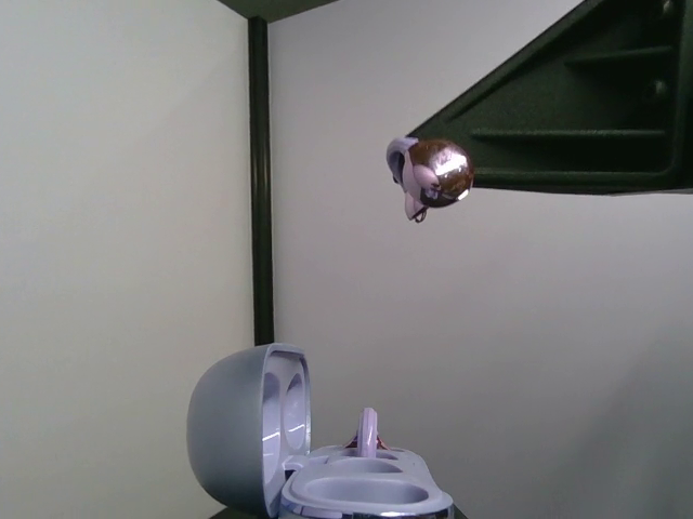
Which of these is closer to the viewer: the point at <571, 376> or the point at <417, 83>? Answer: The nearer one is the point at <571, 376>.
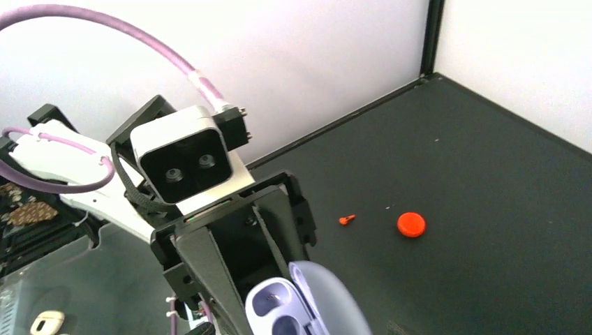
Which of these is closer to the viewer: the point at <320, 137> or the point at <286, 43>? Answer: The nearer one is the point at <286, 43>.
